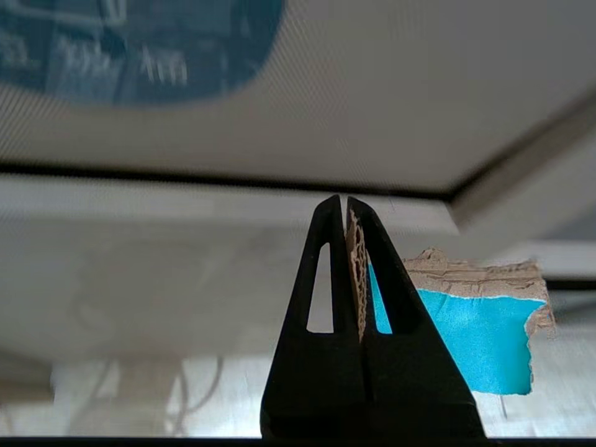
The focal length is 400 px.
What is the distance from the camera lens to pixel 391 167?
0.17 metres

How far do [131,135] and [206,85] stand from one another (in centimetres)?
3.8

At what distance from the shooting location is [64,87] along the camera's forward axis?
11.1 cm

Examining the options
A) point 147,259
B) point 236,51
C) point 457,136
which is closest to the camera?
point 236,51

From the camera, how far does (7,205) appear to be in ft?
0.51

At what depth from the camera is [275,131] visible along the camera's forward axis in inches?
5.49

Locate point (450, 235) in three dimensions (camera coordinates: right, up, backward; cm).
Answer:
(7.7, -0.6, -20.2)

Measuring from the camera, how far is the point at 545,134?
0.480ft

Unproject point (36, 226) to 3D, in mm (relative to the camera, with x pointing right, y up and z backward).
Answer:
(-105, -1, -165)

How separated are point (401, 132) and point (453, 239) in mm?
85

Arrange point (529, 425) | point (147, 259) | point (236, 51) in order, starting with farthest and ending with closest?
point (529, 425)
point (147, 259)
point (236, 51)

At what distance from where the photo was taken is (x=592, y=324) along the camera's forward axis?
730mm

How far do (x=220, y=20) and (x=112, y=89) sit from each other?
0.04 meters

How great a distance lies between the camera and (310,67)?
0.11 m

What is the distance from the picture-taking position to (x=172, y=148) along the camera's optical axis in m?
0.15

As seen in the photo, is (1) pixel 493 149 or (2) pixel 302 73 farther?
(1) pixel 493 149

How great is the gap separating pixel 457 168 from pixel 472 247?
0.07 m

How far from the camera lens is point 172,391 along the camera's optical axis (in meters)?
0.64

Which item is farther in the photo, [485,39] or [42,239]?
[42,239]

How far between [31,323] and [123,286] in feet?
0.44

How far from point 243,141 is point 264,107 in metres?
0.02

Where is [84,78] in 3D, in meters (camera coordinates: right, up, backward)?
(-0.057, 0.038, -0.109)
